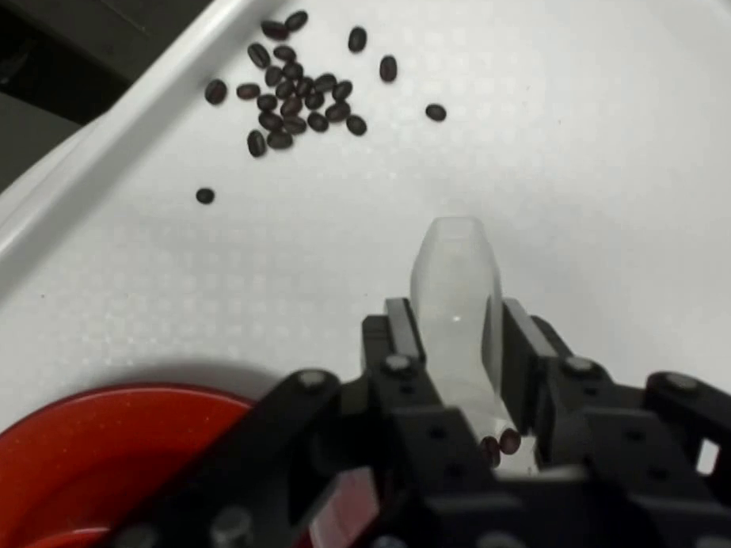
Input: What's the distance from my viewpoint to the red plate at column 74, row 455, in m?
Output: 0.274 meters from the camera.
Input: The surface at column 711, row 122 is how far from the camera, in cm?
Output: Around 27.8 centimeters.
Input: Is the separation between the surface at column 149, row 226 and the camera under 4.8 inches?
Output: no
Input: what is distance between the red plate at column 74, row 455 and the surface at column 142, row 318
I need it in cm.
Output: Somewhere around 7.2 centimeters.
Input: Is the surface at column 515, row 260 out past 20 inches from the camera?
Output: no
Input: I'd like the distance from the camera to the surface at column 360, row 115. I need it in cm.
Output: About 28.2 centimeters.
